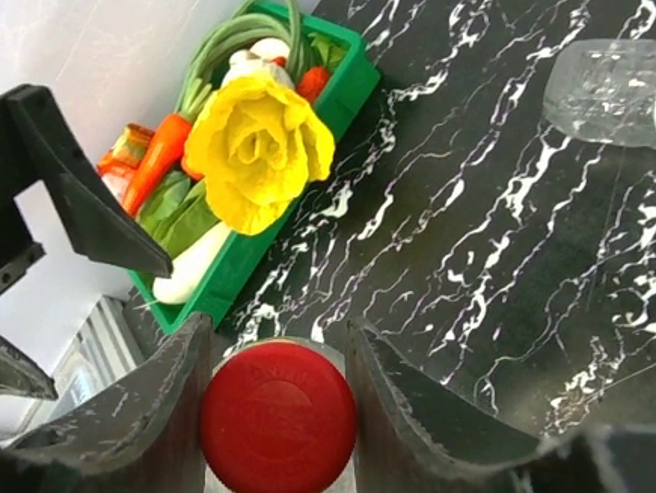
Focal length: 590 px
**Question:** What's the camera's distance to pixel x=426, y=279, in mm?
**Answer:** 523 mm

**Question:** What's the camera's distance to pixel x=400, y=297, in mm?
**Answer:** 534 mm

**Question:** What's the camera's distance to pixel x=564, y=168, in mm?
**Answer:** 475 mm

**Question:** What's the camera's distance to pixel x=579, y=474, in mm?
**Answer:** 37 mm

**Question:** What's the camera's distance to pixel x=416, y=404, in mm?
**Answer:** 88 mm

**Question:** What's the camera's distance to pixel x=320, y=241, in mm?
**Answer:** 616 mm

